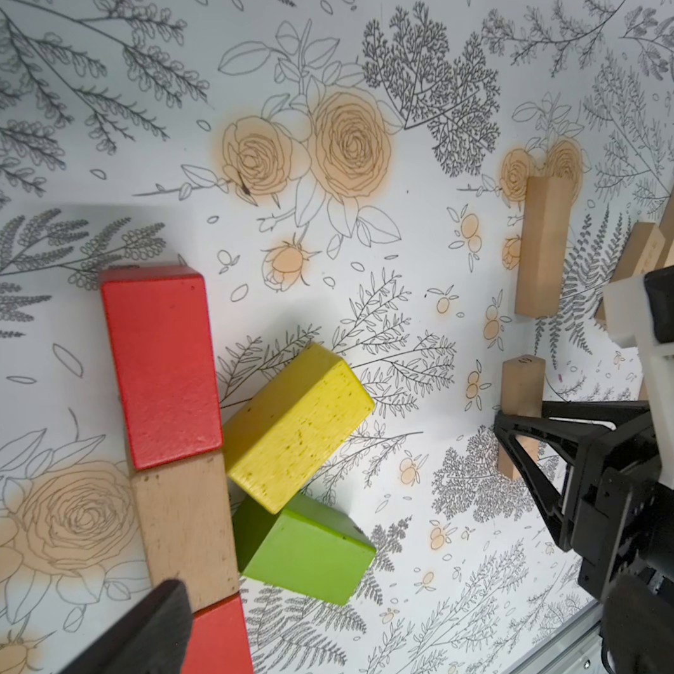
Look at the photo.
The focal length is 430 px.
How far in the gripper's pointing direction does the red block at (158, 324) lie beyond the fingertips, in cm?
6.0 centimeters.

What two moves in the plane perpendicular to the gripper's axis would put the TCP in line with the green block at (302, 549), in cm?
Left: 3.8 centimeters and down: 6.4 centimeters.

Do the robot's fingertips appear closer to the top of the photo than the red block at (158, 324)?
No.

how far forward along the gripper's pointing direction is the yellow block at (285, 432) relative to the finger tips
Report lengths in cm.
7.2 centimeters.

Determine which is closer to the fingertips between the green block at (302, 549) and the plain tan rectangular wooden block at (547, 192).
The green block.

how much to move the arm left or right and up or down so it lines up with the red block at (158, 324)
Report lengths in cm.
Left: 7.2 centimeters and up: 3.6 centimeters.

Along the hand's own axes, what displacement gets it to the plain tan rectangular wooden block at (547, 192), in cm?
Right: 8.7 centimeters, up: 5.6 centimeters and forward: 18.8 centimeters.

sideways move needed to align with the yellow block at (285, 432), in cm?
Left: 4.1 centimeters.

